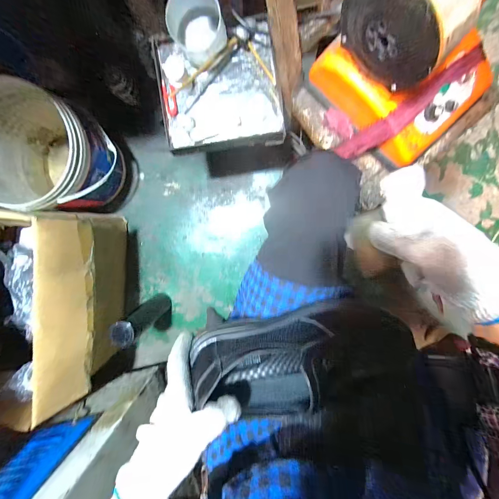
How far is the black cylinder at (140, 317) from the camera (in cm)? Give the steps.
Edge pixels: (111, 340), (171, 304)
True size ≈ 18.6 cm
Size in pixels = √((171 − 111)² + (340 − 304)²) = 70 px
Focal length ≈ 260 px
Distance = focal length × true size ÷ size in pixels = 260 × 18.6 ÷ 70 = 69.1 cm
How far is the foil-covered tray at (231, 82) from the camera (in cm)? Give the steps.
Edge pixels: (248, 17), (268, 145)
True size ≈ 24.6 cm
Size in pixels = √((268 − 248)² + (145 − 17)²) = 130 px
Distance = focal length × true size ÷ size in pixels = 260 × 24.6 ÷ 130 = 49.2 cm
